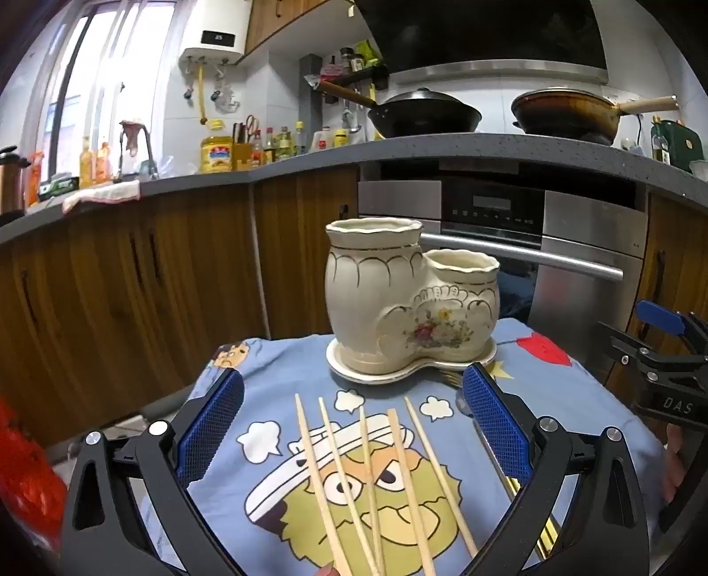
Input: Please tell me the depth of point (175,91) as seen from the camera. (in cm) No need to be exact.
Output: Around 87 centimetres.
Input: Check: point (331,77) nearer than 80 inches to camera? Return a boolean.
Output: True
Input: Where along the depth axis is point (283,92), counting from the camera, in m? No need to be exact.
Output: That's 1.11 metres.
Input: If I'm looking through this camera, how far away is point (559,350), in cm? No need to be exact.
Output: Roughly 28 centimetres from the viewpoint.
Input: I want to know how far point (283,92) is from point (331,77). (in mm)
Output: Roughly 285 millimetres.
